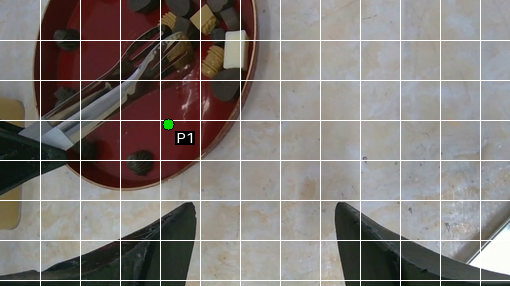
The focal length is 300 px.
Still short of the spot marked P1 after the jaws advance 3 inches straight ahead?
yep

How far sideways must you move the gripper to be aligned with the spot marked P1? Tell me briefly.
4.4 inches left or so.

